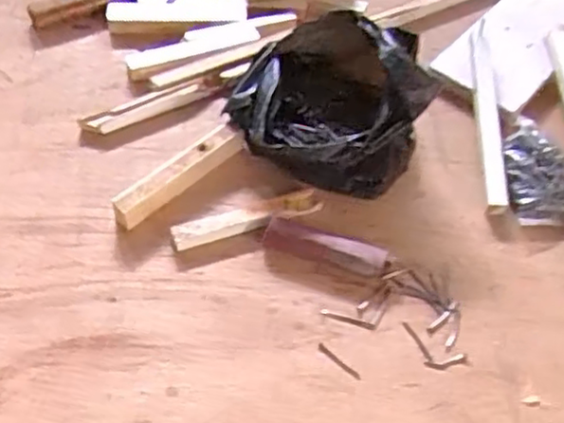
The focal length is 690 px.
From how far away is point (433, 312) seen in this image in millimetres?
558

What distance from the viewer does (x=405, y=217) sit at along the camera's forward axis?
24.03 inches

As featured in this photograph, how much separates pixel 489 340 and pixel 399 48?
9.80 inches

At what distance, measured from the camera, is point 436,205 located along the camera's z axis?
2.023 ft

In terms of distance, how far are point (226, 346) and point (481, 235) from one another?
0.24 m

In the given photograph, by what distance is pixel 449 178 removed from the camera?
634mm

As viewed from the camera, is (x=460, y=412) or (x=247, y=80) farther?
(x=247, y=80)

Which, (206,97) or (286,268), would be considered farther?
(206,97)

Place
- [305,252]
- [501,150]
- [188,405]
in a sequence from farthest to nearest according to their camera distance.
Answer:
[501,150]
[305,252]
[188,405]

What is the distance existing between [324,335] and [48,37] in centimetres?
42.3

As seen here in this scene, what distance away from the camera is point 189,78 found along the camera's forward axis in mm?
677

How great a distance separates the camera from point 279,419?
505 millimetres

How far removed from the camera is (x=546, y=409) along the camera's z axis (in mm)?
514

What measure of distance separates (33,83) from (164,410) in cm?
36.0

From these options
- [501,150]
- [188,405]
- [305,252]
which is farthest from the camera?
[501,150]

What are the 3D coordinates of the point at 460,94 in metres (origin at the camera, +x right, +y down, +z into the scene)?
(0.176, -0.116, 0.682)

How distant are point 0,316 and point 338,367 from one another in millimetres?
269

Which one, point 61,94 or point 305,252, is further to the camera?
point 61,94

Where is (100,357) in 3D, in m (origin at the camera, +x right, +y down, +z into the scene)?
(-0.138, 0.111, 0.526)

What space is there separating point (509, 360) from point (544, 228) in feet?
0.43

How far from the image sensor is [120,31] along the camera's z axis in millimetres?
712

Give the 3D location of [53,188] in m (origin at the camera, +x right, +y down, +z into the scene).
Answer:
(-0.201, -0.020, 0.606)

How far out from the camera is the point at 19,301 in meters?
0.55
